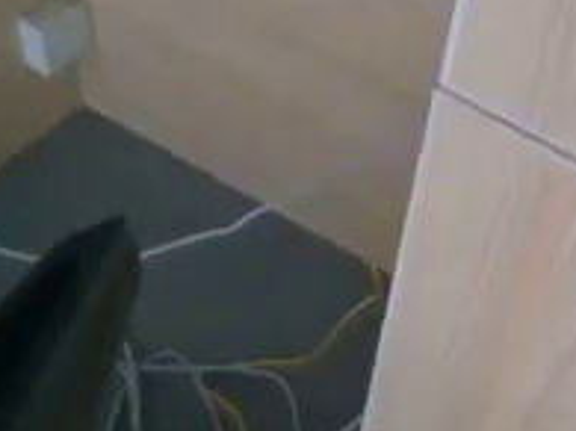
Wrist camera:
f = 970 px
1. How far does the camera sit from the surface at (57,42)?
141 centimetres
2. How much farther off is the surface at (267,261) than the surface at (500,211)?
86 centimetres
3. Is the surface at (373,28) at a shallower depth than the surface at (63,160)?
yes
